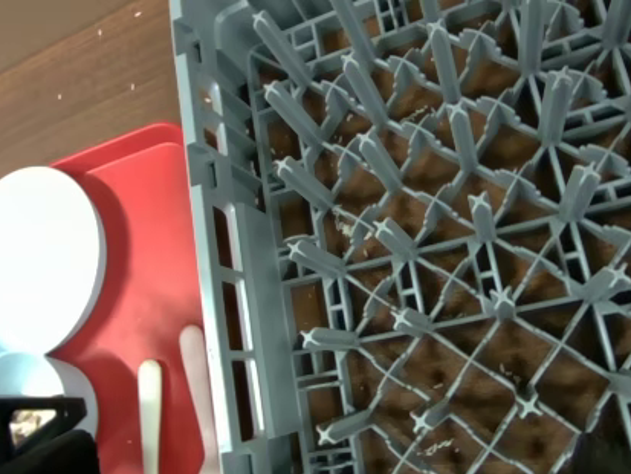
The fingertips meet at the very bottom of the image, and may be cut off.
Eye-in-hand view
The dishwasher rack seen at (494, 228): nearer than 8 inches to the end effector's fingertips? Nope
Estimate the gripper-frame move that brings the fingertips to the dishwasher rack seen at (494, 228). Right by 3.9 inches, down by 1.3 inches and forward by 8.9 inches
